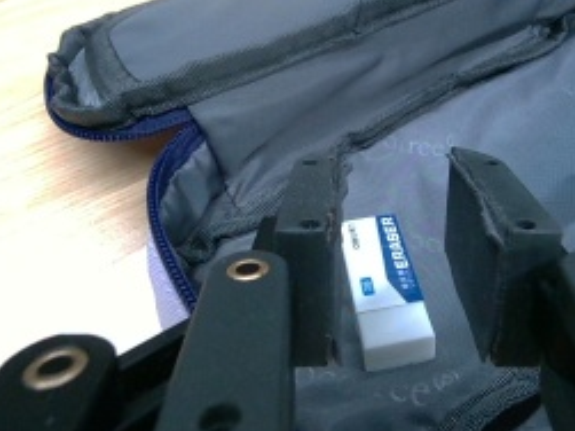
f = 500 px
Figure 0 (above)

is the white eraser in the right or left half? Right
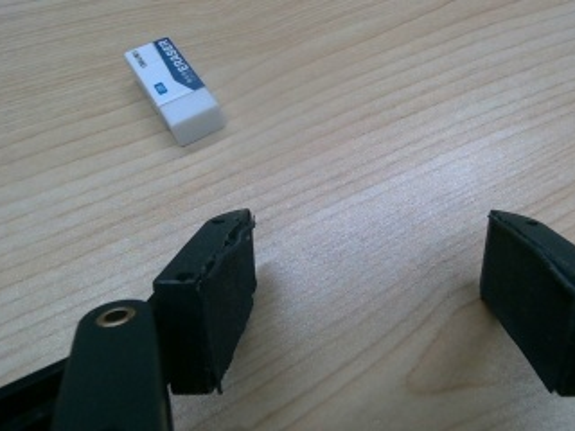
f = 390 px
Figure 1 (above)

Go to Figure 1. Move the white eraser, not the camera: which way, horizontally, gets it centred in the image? Right
